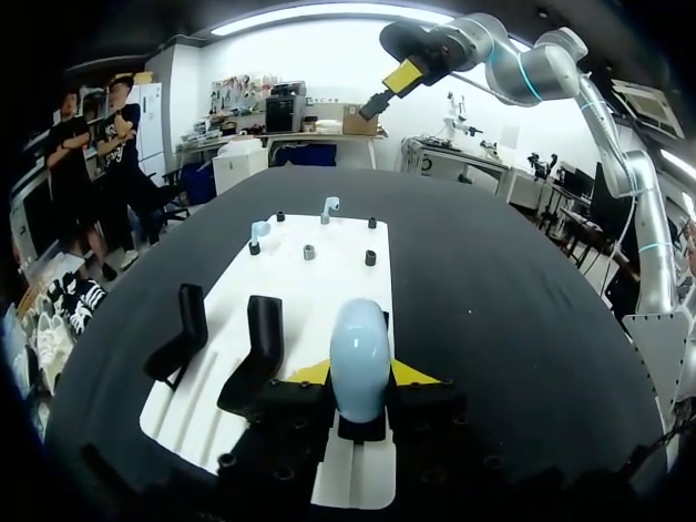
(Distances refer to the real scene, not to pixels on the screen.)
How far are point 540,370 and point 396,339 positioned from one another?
0.427ft

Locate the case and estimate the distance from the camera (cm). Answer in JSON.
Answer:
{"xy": [359, 348], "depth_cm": 7.5}

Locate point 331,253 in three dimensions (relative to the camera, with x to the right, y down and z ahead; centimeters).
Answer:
(-1.7, -0.8, 24.1)

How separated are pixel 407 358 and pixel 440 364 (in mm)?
25

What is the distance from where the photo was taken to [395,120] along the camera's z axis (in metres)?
2.499

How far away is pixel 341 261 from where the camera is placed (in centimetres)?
23.0

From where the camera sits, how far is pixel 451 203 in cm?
43.6

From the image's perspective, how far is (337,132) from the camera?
218.6 cm

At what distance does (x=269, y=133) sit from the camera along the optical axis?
2.323 m

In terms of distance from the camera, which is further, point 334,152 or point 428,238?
point 334,152

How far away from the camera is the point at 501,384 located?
12.4 centimetres

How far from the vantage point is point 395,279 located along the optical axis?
22.0 centimetres

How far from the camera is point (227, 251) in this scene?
0.825 ft

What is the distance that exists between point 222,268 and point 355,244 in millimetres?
148

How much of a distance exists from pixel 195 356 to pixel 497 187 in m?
2.713

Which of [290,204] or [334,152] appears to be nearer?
[290,204]

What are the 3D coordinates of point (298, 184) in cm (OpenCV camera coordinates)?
(-10.6, -16.2, 47.1)

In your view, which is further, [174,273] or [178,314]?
[174,273]
